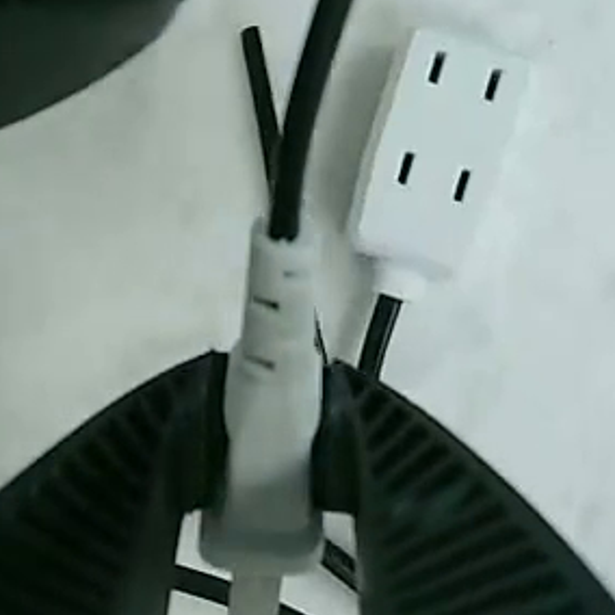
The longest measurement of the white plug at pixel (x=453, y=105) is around 0.056 meters.
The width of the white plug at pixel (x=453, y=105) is 0.027 meters.
